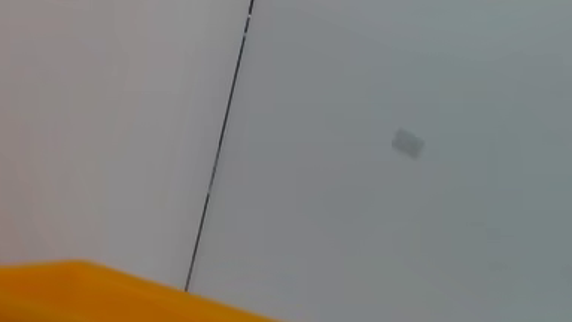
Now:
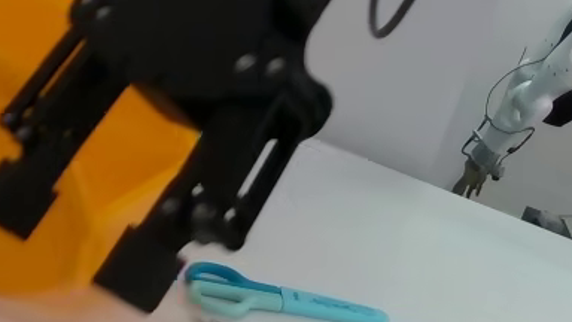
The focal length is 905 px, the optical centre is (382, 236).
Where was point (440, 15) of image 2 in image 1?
[533, 303]
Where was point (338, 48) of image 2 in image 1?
out of view
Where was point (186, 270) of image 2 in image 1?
out of view
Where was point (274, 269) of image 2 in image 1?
out of view
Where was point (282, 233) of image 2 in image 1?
out of view
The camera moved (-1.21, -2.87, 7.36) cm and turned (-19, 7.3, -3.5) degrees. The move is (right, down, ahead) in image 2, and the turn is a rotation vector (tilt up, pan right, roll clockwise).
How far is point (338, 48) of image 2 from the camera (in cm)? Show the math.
Match in image 1: out of view, so can't triangulate
Depth by eye ≈ 82.0 cm
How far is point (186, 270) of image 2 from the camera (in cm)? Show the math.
Match in image 1: out of view, so can't triangulate
Depth by eye ≈ 52.0 cm
